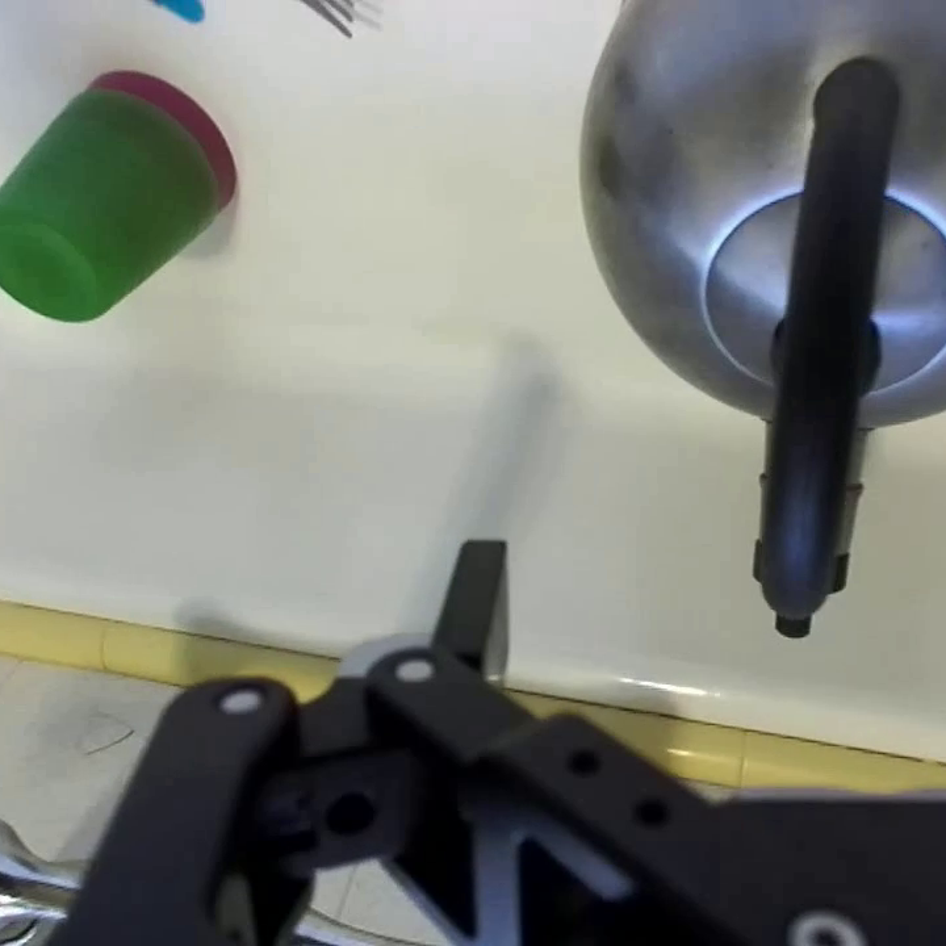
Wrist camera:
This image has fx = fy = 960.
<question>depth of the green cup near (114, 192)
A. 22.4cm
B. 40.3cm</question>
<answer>B</answer>
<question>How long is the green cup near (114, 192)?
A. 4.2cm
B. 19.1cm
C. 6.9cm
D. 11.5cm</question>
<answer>D</answer>
